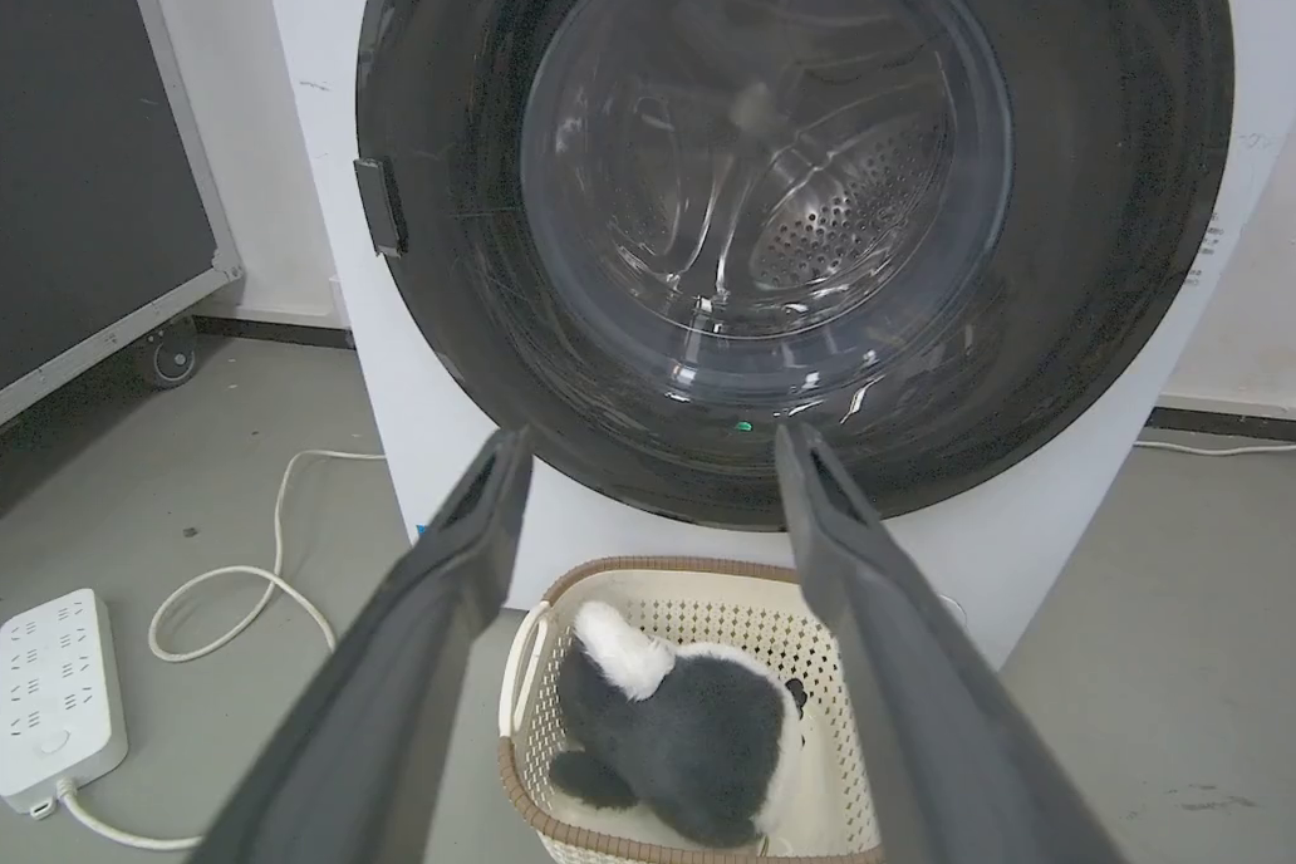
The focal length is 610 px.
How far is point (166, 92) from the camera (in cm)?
92.6
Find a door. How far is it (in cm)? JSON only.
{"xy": [1103, 222], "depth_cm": 32.4}
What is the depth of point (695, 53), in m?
0.367
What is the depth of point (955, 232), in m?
0.397
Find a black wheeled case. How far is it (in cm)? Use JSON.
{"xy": [24, 196], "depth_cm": 74.9}
